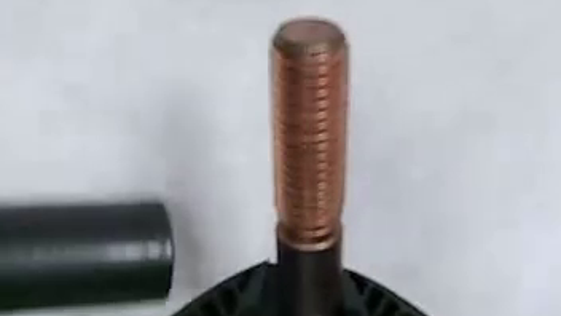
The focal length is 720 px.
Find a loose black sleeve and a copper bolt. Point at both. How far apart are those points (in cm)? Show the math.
Loose black sleeve: pixel (50, 256), depth ≈ 11.3 cm
Copper bolt: pixel (309, 131), depth ≈ 9.8 cm
Difference across the image ≈ 4.5 cm
Depth difference = 11.3 - 9.8 = 1.5 cm
Total distance = sqrt(difference across the image^2 + depth difference^2) = sqrt(4.5^2 + 1.5^2) = 4.7 cm
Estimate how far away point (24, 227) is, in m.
0.11
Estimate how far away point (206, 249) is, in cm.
14.0
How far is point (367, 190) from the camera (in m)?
0.15
